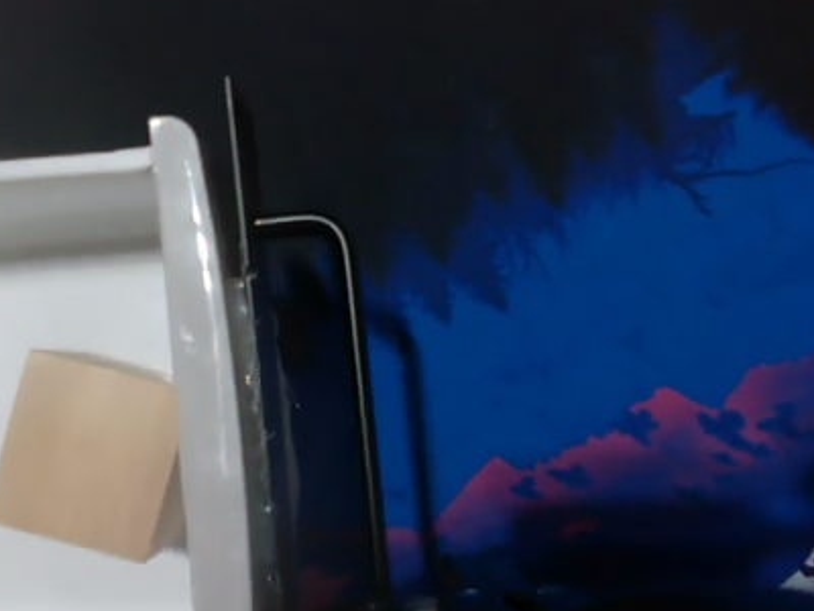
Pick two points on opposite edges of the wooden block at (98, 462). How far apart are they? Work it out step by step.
Real size ~ 5.2 cm
Edge pixels: (76, 545), (125, 364)
Apparent size = sqrt((125 - 76)**2 + (545 - 364)**2) = 188 px
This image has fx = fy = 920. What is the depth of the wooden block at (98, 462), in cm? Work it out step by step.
Distance from the camera = focal length * real size / apparent size = 920 * 5.2 / 188 = 25.4 cm
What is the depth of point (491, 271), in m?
0.398
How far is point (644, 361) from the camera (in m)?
0.392
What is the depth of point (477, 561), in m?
0.399
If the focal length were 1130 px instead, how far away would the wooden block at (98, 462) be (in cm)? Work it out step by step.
Distance from the camera = focal length * real size / apparent size = 1130 * 5.2 / 188 = 31.3 cm
